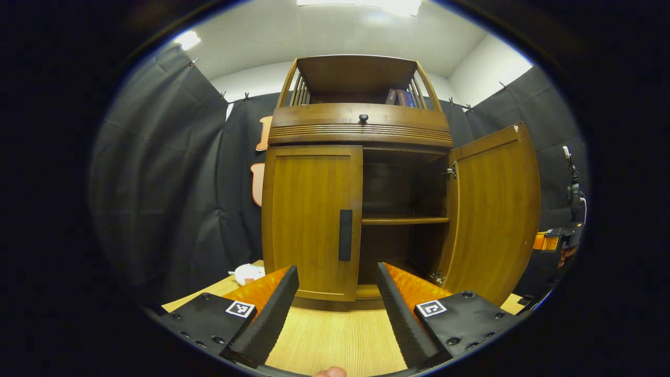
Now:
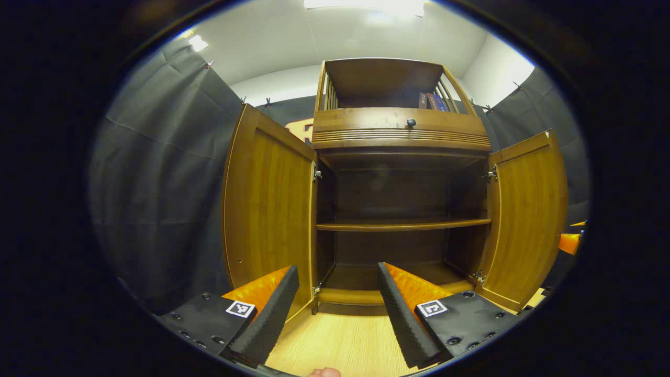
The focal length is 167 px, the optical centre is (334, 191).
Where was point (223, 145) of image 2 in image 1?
[199, 139]
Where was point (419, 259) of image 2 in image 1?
[383, 255]
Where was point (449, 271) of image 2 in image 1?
[413, 269]
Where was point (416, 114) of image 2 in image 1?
[373, 109]
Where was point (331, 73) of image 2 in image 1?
[302, 70]
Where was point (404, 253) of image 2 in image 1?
[366, 248]
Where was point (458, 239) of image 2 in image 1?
[421, 236]
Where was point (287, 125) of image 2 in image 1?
[261, 120]
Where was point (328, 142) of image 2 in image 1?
[283, 137]
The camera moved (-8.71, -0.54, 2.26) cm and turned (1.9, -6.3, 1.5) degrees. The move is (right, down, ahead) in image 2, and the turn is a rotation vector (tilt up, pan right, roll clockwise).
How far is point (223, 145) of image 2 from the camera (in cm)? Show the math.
Same point in image 1: (199, 139)
Lens distortion: too large to triangulate
Estimated depth ≈ 81.2 cm
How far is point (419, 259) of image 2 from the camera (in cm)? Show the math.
Same point in image 1: (383, 255)
Lens distortion: too large to triangulate
Estimated depth ≈ 69.0 cm
